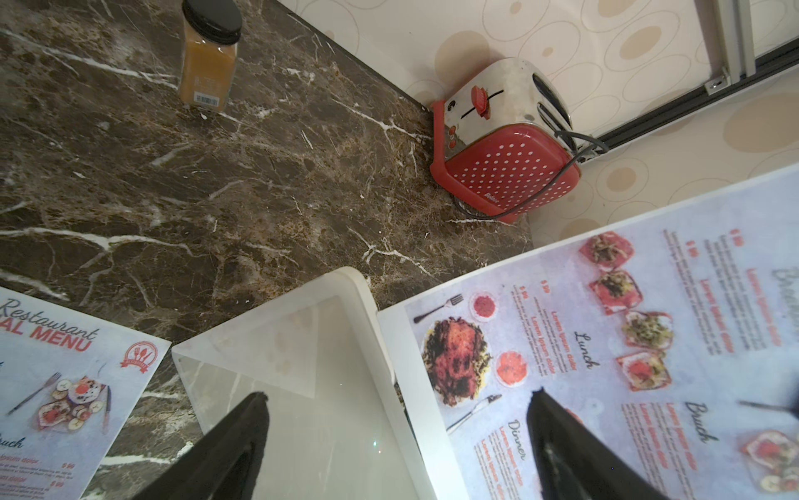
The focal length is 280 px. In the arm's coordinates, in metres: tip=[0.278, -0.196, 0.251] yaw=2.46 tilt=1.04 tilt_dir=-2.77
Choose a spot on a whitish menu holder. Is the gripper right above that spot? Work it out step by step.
Whitish menu holder: pixel (301, 349)
Where the gripper would land: (235, 382)
Gap right in the picture ≈ -0.006 m (measured parallel to the ground, though from here the point appears right of the landing spot)
Gap up in the picture ≈ 0.021 m
Picture right, in the arm's axes = (cos(yaw), sin(yaw)) = (cos(2.46), sin(2.46)) = (-0.777, 0.630)
Picture up, in the arm's axes = (-sin(yaw), cos(yaw)) = (-0.630, -0.777)
Move = gap right × picture right + gap up × picture up = -0.006 × (-0.777, 0.630) + 0.021 × (-0.630, -0.777) = (-0.009, -0.020) m
New position = tip + move = (0.278, -0.196) + (-0.009, -0.020) = (0.269, -0.216) m
Distance to move = √((-0.009)² + (-0.020)²) = 0.022 m
Lined up (within 0.02 m)? 0.022 ≥ 0.02, so no
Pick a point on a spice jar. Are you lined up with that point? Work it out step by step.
Spice jar: pixel (212, 18)
Where the gripper would land: (235, 382)
Gap right in the picture ≈ -0.091 m
Gap up in the picture ≈ 0.264 m
Picture right, in the arm's axes = (cos(yaw), sin(yaw)) = (cos(2.46), sin(2.46)) = (-0.777, 0.630)
Picture up, in the arm's axes = (-sin(yaw), cos(yaw)) = (-0.630, -0.777)
Move = gap right × picture right + gap up × picture up = -0.091 × (-0.777, 0.630) + 0.264 × (-0.630, -0.777) = (-0.096, -0.262) m
New position = tip + move = (0.278, -0.196) + (-0.096, -0.262) = (0.182, -0.458) m
Distance to move = √((-0.096)² + (-0.262)²) = 0.279 m
Lined up (within 0.02 m)? 0.279 ≥ 0.02, so no
